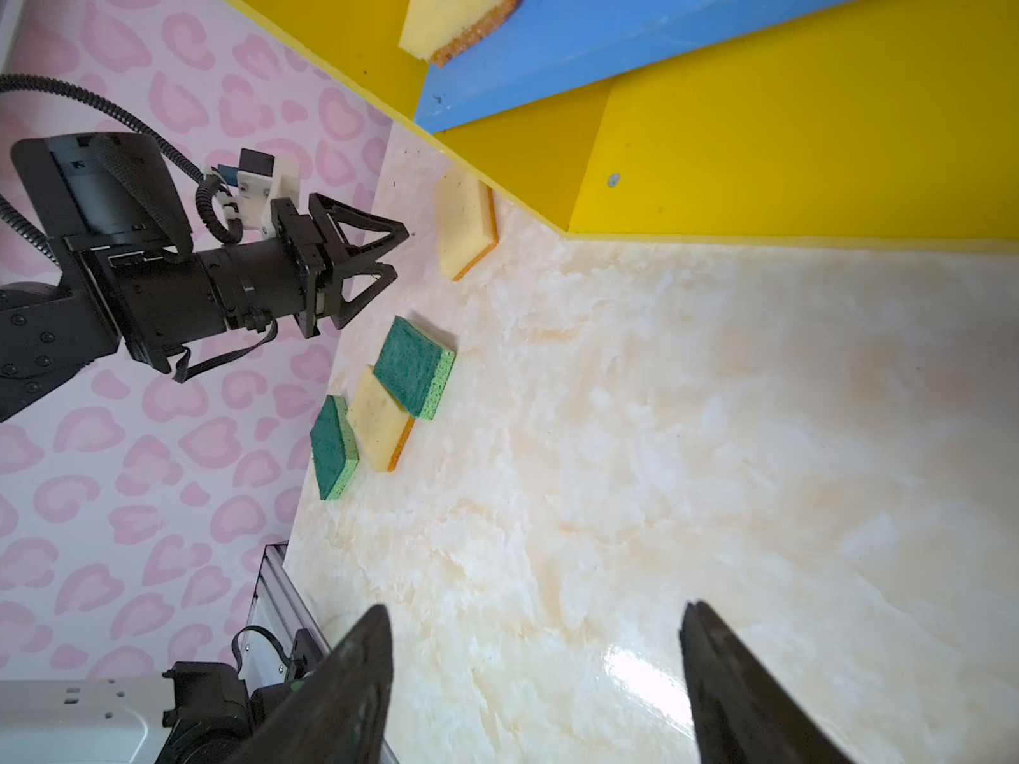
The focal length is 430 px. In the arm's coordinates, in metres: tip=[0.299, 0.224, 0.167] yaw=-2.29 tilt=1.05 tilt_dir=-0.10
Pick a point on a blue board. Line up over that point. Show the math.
Blue board: pixel (565, 43)
Spot straight below the gripper: (767, 577)
Gap right in the picture ≈ 0.009 m (measured in the arm's xy plane; from this camera angle, the point appears left of the landing spot)
Gap up in the picture ≈ 0.169 m
Picture right, in the arm's axes = (cos(yaw), sin(yaw)) = (cos(-2.29), sin(-2.29)) = (-0.659, -0.752)
Picture up, in the arm's axes = (-sin(yaw), cos(yaw)) = (0.752, -0.659)
Move = gap right × picture right + gap up × picture up = 0.009 × (-0.659, -0.752) + 0.169 × (0.752, -0.659) = (0.121, -0.118) m
Target = tip + move = (0.299, 0.224) + (0.121, -0.118) = (0.420, 0.106) m
Length of the move = √(0.121² + (-0.118)²) = 0.169 m
Already lined up (within 0.02 m)? 0.169 ≥ 0.02, so no
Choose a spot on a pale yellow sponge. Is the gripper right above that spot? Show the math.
Pale yellow sponge: pixel (468, 237)
Spot straight below the gripper: (767, 577)
Gap right in the picture ≈ -0.213 m
Gap up in the picture ≈ 0.271 m
Picture right, in the arm's axes = (cos(yaw), sin(yaw)) = (cos(-2.29), sin(-2.29)) = (-0.659, -0.752)
Picture up, in the arm's axes = (-sin(yaw), cos(yaw)) = (0.752, -0.659)
Move = gap right × picture right + gap up × picture up = -0.213 × (-0.659, -0.752) + 0.271 × (0.752, -0.659) = (0.344, -0.018) m
Target = tip + move = (0.299, 0.224) + (0.344, -0.018) = (0.643, 0.206) m
Length of the move = √(0.344² + (-0.018)²) = 0.344 m
Lined up (within 0.02 m)? 0.344 ≥ 0.02, so no
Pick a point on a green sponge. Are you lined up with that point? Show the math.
Green sponge: pixel (413, 367)
Spot straight below the gripper: (767, 577)
Gap right in the picture ≈ -0.298 m
Gap up in the picture ≈ 0.169 m
Picture right, in the arm's axes = (cos(yaw), sin(yaw)) = (cos(-2.29), sin(-2.29)) = (-0.659, -0.752)
Picture up, in the arm's axes = (-sin(yaw), cos(yaw)) = (0.752, -0.659)
Move = gap right × picture right + gap up × picture up = -0.298 × (-0.659, -0.752) + 0.169 × (0.752, -0.659) = (0.323, 0.113) m
Target = tip + move = (0.299, 0.224) + (0.323, 0.113) = (0.622, 0.337) m
Length of the move = √(0.323² + 0.113²) = 0.342 m
Lined up (within 0.02 m)? 0.342 ≥ 0.02, so no
